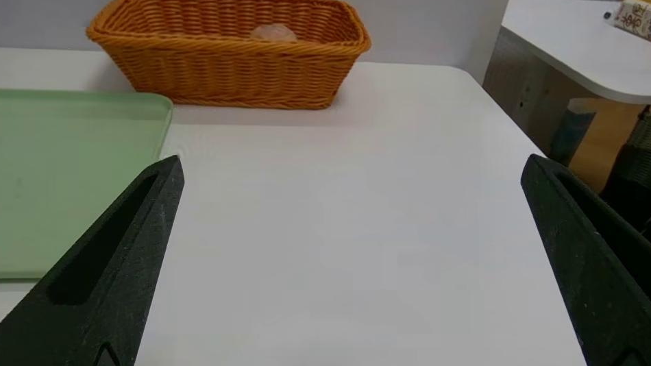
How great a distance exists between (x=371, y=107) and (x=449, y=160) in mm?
129

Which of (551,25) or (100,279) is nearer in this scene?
(100,279)

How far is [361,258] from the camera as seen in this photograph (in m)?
0.333

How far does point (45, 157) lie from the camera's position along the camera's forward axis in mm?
394

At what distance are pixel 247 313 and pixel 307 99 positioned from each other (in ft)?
0.956

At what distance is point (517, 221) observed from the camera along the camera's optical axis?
38.8 cm

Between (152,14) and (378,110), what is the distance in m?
0.321

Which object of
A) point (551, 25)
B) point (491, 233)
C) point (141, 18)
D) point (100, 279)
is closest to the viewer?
point (100, 279)

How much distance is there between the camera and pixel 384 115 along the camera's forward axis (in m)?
0.528

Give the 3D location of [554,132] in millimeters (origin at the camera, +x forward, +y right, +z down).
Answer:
(1725, 877, -193)

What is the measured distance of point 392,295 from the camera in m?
0.307

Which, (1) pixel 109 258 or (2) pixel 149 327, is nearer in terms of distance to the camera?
(1) pixel 109 258

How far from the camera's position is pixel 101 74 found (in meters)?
0.555

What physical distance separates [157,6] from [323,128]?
0.291 meters

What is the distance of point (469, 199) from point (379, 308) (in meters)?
0.160

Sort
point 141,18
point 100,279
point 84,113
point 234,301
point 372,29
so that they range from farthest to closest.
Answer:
point 372,29 → point 141,18 → point 84,113 → point 234,301 → point 100,279

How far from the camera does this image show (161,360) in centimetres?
25.0

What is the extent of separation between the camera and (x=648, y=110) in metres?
1.495

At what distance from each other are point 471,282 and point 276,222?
0.154 m

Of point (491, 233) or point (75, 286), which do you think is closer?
point (75, 286)

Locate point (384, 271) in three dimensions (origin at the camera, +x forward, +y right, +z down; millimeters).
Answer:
(325, 43, 64)

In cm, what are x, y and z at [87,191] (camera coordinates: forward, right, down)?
(36.2, -19.8, 0.7)

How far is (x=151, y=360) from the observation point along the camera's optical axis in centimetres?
24.9
